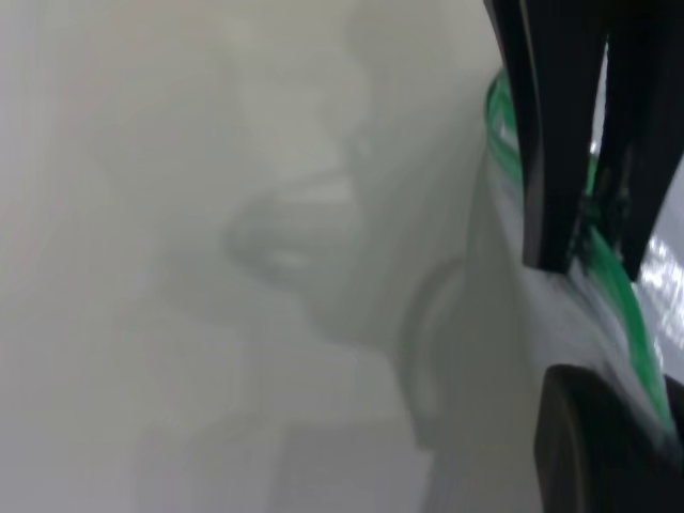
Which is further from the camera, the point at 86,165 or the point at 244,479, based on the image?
the point at 86,165

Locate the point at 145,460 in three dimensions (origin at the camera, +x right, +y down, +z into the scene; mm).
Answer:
(-68, 65, 220)

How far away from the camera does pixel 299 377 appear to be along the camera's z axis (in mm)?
239

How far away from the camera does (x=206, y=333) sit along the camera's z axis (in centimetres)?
24.7

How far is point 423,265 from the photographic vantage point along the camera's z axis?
0.27m

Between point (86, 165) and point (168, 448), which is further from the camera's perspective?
point (86, 165)

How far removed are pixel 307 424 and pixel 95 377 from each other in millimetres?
78

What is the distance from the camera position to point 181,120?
308 millimetres

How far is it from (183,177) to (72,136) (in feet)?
0.19

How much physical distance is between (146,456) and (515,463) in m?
0.12

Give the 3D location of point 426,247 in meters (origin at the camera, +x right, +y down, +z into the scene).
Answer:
(0.032, -0.007, 0.272)

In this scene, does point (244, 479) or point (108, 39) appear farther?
point (108, 39)

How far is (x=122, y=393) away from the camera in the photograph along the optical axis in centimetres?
23.3

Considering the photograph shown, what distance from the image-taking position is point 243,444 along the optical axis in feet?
0.74

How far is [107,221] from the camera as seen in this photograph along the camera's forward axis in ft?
0.90

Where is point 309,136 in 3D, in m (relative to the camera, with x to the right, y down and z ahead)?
(-0.019, -0.060, 0.306)

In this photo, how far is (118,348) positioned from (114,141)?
106mm

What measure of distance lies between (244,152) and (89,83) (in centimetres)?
8.7

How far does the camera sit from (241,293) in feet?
0.85

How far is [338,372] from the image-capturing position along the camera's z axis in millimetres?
240

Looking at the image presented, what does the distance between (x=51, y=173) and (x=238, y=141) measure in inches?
3.21
